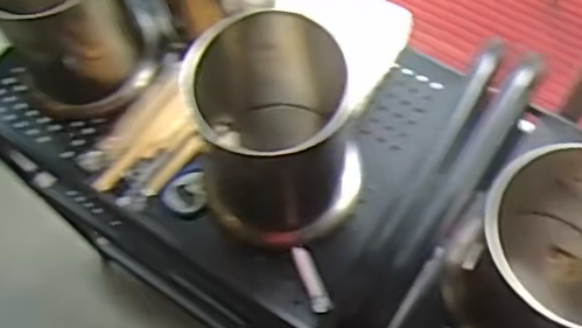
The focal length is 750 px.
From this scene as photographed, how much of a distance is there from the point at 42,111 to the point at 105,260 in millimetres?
567

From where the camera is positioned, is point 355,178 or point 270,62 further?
point 355,178

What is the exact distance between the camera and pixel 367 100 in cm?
74.7

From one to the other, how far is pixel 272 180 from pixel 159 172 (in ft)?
0.477

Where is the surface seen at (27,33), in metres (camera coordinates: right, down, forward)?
(-0.249, -0.123, 0.702)

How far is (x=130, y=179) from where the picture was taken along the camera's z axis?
74.9 cm

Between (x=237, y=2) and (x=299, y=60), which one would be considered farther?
(x=237, y=2)

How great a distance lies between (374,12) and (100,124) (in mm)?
310

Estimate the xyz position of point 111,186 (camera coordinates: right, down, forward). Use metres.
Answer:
(-0.178, 0.022, 0.741)

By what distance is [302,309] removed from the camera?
26.21 inches

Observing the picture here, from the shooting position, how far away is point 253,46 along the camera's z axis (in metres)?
0.592

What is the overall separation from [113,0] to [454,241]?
391 millimetres

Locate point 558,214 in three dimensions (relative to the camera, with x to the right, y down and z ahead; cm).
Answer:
(23.4, 4.4, 66.7)

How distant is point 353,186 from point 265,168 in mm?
106

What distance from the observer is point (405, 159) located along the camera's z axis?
739 millimetres

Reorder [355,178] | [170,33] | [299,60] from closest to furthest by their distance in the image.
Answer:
[299,60], [355,178], [170,33]

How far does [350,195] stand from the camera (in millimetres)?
723

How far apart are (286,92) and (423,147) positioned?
0.163 meters

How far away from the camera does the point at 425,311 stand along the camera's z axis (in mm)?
665

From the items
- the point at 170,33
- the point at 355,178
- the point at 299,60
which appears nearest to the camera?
the point at 299,60

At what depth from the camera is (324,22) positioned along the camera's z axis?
74.0cm

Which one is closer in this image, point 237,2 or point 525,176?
point 525,176

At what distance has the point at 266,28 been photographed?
0.581 m
